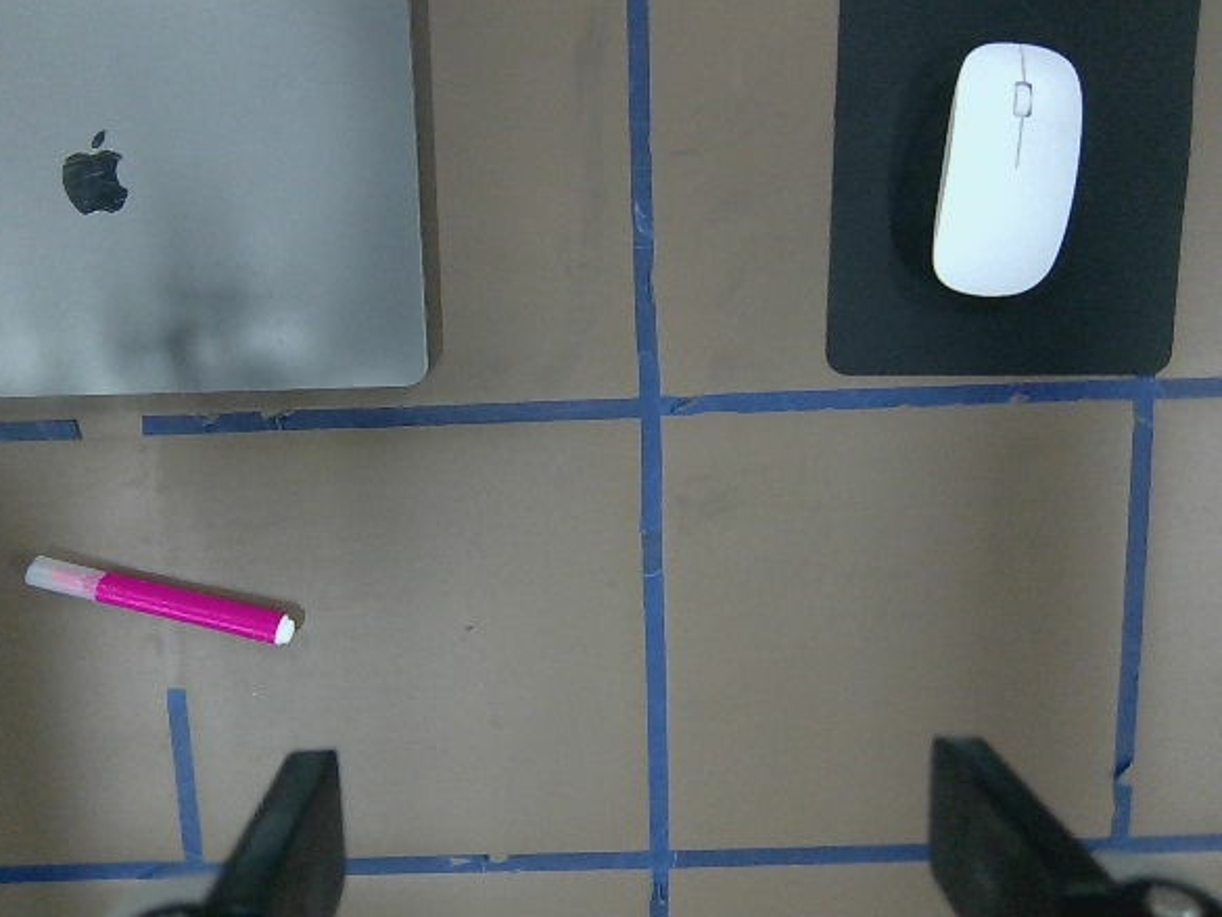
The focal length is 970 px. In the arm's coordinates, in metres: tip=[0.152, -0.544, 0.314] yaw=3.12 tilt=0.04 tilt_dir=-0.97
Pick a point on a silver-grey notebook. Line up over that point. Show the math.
Silver-grey notebook: at (151, 149)
Spot straight below the gripper: (600, 482)
Gap right in the image ≈ -0.207 m
Gap up in the image ≈ 0.163 m
Image right, in the arm's axes = (cos(yaw), sin(yaw)) = (cos(3.12), sin(3.12)) = (-1.000, 0.022)
Image up, in the arm's axes = (-sin(yaw), cos(yaw)) = (-0.022, -1.000)
Move = gap right × image right + gap up × image up = -0.207 × (-1.000, 0.022) + 0.163 × (-0.022, -1.000) = (0.203, -0.168) m
Goal = tip + move = (0.152, -0.544) + (0.203, -0.168) = (0.355, -0.712) m
Length of the move = √(0.203² + (-0.168)²) = 0.264 m
Lined up before moving (within 0.02 m)? 0.264 ≥ 0.02, so no
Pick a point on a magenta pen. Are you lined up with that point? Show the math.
Magenta pen: at (212, 613)
Spot straight below the gripper: (600, 482)
Gap right in the image ≈ -0.195 m
Gap up in the image ≈ -0.063 m
Image right, in the arm's axes = (cos(yaw), sin(yaw)) = (cos(3.12), sin(3.12)) = (-1.000, 0.022)
Image up, in the arm's axes = (-sin(yaw), cos(yaw)) = (-0.022, -1.000)
Move = gap right × image right + gap up × image up = -0.195 × (-1.000, 0.022) + (-0.063) × (-0.022, -1.000) = (0.196, 0.059) m
Goal = tip + move = (0.152, -0.544) + (0.196, 0.059) = (0.348, -0.485) m
Length of the move = √(0.196² + 0.059²) = 0.205 m
Lined up (within 0.02 m)? 0.205 ≥ 0.02, so no
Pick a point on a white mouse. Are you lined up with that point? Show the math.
White mouse: at (1016, 124)
Spot straight below the gripper: (600, 482)
Gap right in the image ≈ 0.185 m
Gap up in the image ≈ 0.161 m
Image right, in the arm's axes = (cos(yaw), sin(yaw)) = (cos(3.12), sin(3.12)) = (-1.000, 0.022)
Image up, in the arm's axes = (-sin(yaw), cos(yaw)) = (-0.022, -1.000)
Move = gap right × image right + gap up × image up = 0.185 × (-1.000, 0.022) + 0.161 × (-0.022, -1.000) = (-0.189, -0.157) m
Goal = tip + move = (0.152, -0.544) + (-0.189, -0.157) = (-0.037, -0.701) m
Length of the move = √((-0.189)² + (-0.157)²) = 0.246 m
Lined up (within 0.02 m)? 0.246 ≥ 0.02, so no
